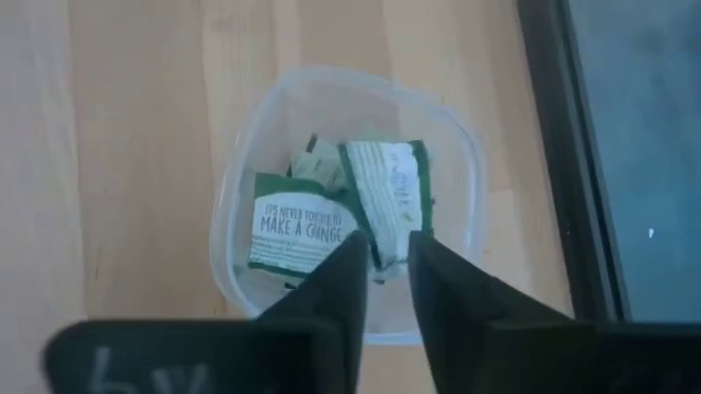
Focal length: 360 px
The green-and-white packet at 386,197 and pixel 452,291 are 0.05 meters apart.
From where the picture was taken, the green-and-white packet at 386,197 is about 0.11 meters away.
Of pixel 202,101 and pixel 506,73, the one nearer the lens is pixel 202,101.
